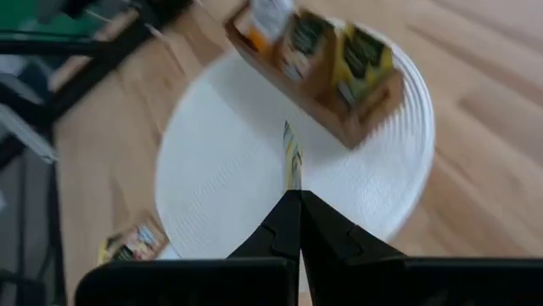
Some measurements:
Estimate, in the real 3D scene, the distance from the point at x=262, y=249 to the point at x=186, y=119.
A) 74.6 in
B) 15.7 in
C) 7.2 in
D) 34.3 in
B
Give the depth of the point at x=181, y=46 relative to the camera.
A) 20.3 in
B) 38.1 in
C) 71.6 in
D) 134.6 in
A
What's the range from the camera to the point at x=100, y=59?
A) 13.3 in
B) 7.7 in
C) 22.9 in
C
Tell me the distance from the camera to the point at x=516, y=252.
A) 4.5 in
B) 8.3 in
B
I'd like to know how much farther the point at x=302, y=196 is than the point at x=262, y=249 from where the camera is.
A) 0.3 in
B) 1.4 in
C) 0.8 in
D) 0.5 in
B
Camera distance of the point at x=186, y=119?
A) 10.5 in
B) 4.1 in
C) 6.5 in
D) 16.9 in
D
